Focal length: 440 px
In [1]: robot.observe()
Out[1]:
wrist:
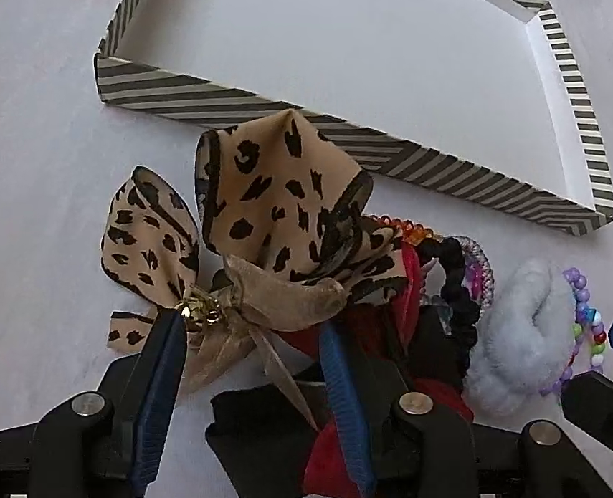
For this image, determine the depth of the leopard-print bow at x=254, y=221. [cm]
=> 11.6 cm
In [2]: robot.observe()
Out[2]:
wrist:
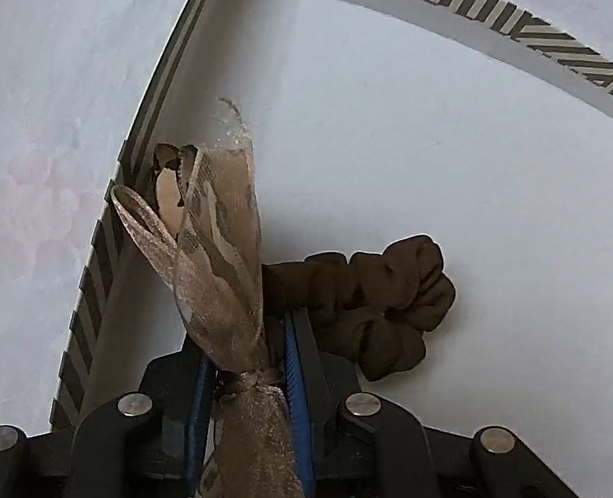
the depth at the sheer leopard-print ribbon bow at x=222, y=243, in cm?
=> 10.5 cm
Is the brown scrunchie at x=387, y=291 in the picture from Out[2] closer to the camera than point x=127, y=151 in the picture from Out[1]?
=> yes
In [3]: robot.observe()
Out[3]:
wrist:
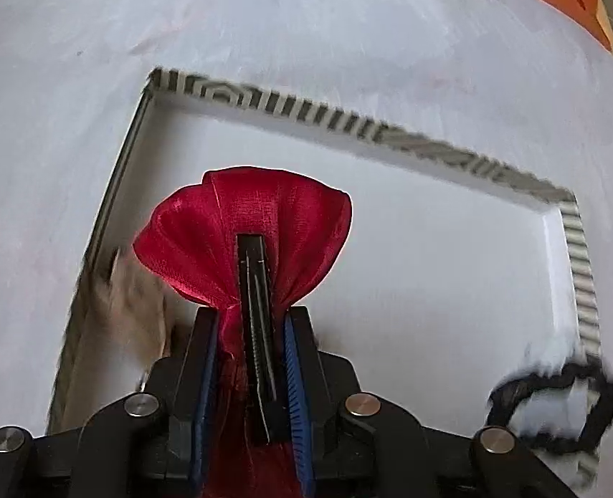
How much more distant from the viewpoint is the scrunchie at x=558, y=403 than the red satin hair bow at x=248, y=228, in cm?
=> 10.5 cm
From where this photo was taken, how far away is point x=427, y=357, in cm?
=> 25.8 cm
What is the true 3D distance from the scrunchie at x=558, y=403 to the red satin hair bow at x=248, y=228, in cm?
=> 22.1 cm
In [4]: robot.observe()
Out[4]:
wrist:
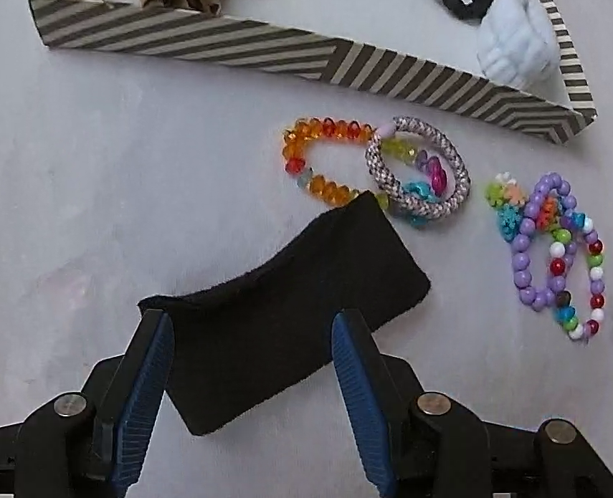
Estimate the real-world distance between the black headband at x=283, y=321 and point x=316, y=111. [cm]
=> 10.6 cm
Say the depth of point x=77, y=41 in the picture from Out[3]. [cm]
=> 25.2 cm
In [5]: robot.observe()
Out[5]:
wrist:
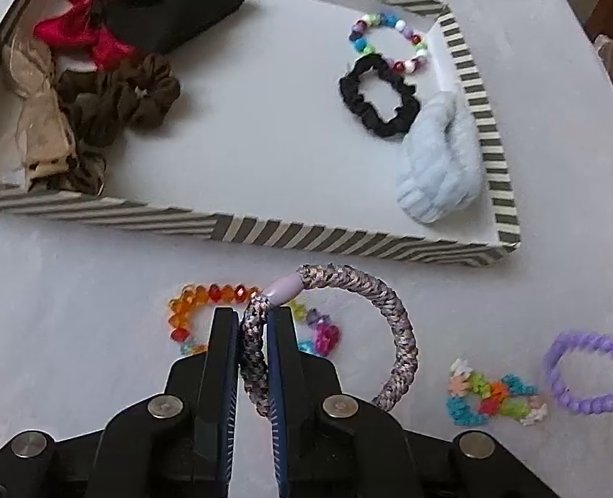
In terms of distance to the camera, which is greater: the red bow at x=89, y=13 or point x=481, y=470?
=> the red bow at x=89, y=13
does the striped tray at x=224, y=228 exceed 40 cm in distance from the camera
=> no
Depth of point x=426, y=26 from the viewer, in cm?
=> 34.9 cm
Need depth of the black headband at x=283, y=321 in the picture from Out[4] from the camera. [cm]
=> 17.0 cm
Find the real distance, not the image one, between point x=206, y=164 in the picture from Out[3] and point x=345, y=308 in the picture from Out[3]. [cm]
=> 11.8 cm
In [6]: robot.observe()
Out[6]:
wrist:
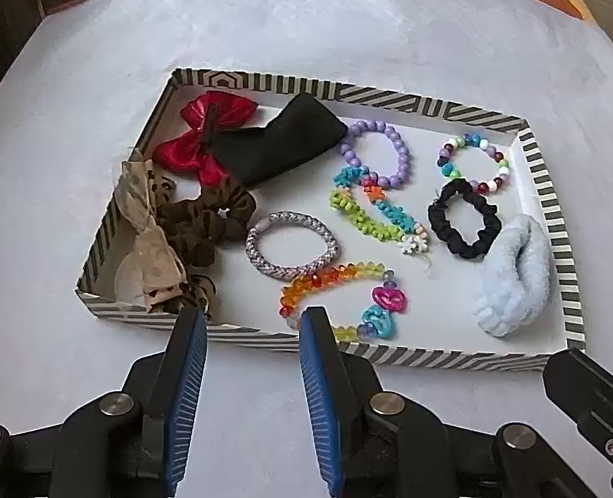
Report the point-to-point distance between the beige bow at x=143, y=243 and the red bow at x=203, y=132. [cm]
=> 11.7 cm
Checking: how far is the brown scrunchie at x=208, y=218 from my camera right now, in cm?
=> 29.1 cm
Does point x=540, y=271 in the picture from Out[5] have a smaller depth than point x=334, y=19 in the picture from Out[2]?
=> no
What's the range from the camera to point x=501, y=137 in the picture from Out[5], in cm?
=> 34.1 cm
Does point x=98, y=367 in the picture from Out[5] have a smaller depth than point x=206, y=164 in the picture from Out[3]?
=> yes
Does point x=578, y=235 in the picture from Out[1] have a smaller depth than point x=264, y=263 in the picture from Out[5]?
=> no
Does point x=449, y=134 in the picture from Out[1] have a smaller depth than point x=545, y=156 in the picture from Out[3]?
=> yes
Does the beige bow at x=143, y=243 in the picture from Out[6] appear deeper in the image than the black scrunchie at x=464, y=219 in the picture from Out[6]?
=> no
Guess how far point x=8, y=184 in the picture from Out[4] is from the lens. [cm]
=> 15.9 cm
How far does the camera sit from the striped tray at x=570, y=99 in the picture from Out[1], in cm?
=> 30.3 cm
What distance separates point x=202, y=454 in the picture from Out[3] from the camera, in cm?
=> 7.3 cm
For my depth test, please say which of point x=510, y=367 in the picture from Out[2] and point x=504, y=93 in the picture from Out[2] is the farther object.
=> point x=504, y=93 in the picture from Out[2]
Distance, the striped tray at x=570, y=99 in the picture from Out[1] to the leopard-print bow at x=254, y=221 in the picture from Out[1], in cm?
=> 32.0 cm
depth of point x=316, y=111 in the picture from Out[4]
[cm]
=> 21.1 cm
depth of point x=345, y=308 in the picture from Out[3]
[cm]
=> 25.2 cm
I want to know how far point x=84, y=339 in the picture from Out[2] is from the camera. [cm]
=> 10.3 cm
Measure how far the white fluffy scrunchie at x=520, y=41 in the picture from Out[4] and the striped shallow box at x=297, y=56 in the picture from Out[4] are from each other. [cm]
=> 13.9 cm
